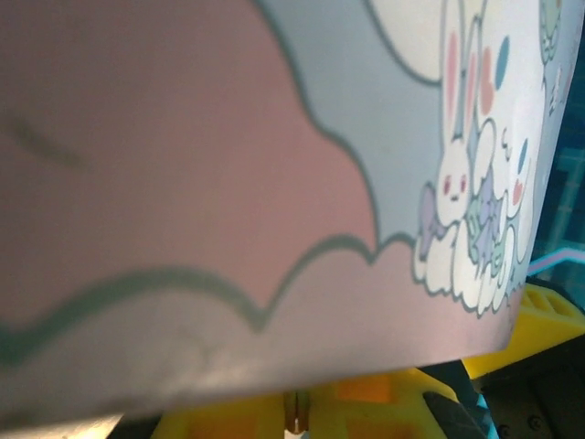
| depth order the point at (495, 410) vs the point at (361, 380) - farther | the point at (495, 410) |
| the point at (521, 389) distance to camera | 173 millimetres |
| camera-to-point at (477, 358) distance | 167 millimetres |
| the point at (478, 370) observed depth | 174 millimetres |
